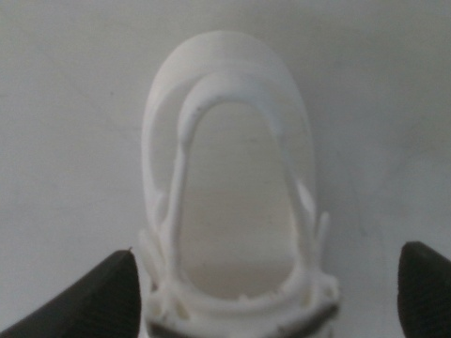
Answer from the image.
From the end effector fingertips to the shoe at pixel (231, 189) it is 28 millimeters.
